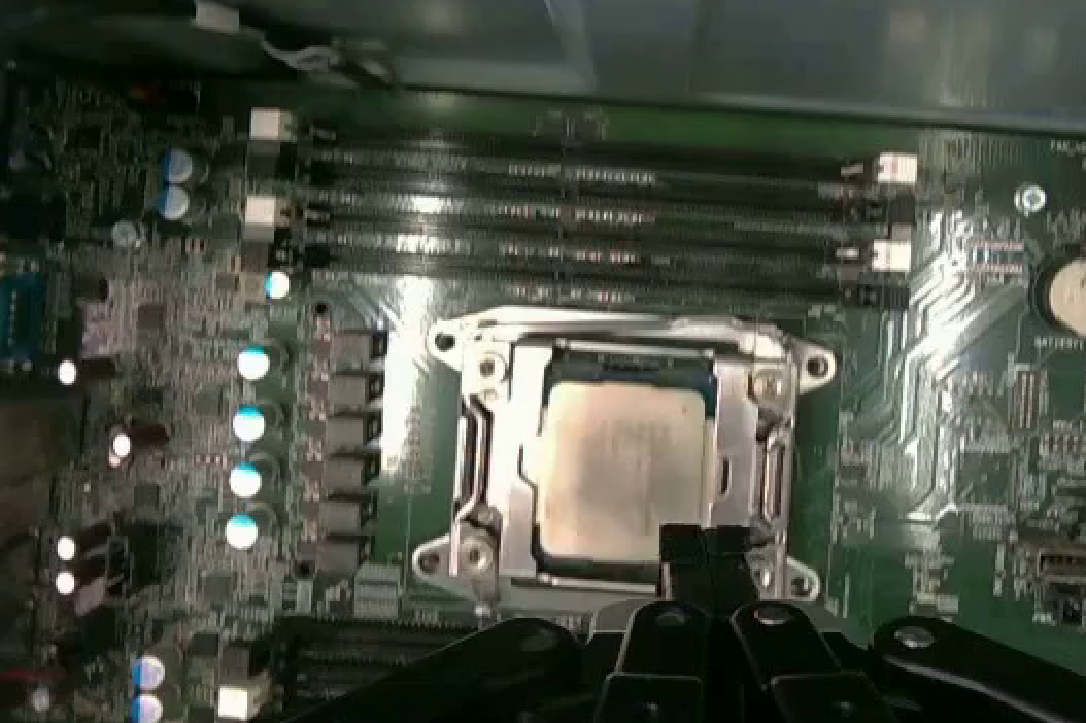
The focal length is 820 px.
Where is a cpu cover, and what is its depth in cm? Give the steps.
Position in the image: (773, 443)
Opposite edges: (455, 454), (791, 473)
Size in pixels = √((791 - 455)² + (473 - 454)²) = 337 px
Physical size ≈ 8.3 cm
Distance from the camera = focal length × physical size / size in pixels = 820 × 8.3 / 337 = 20.2 cm
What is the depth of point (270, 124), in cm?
18.8
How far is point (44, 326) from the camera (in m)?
0.203
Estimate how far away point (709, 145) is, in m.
0.206
